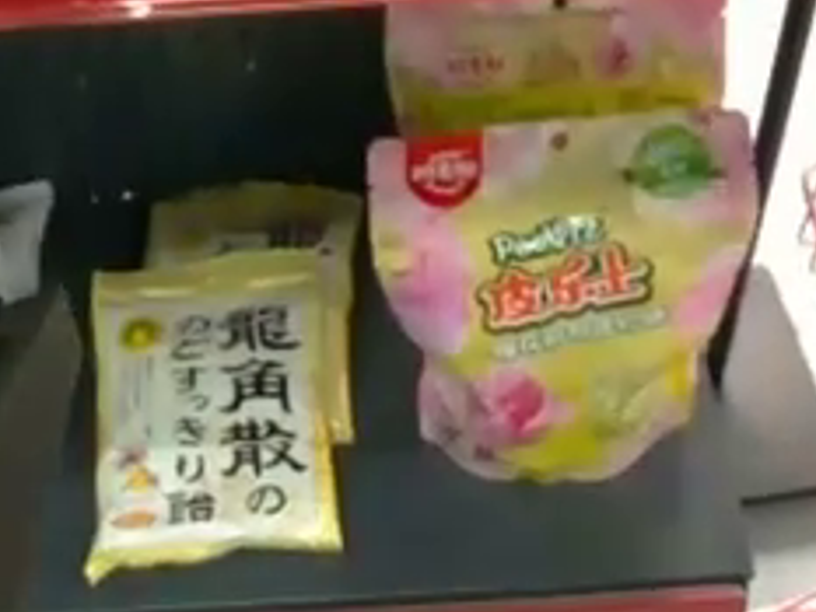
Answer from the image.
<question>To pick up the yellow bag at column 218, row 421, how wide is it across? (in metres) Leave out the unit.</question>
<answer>0.120</answer>
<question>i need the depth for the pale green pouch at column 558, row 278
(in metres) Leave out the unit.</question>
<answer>0.546</answer>
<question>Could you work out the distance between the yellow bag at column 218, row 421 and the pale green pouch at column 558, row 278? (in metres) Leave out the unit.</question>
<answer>0.205</answer>
